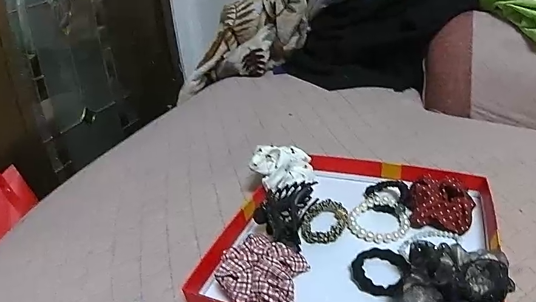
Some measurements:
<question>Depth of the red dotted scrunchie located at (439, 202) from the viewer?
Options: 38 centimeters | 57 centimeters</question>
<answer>38 centimeters</answer>
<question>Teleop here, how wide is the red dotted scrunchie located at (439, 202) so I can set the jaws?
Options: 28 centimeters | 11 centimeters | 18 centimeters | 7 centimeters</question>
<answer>7 centimeters</answer>
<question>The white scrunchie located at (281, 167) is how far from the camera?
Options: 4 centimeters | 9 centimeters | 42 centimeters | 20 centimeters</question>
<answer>42 centimeters</answer>
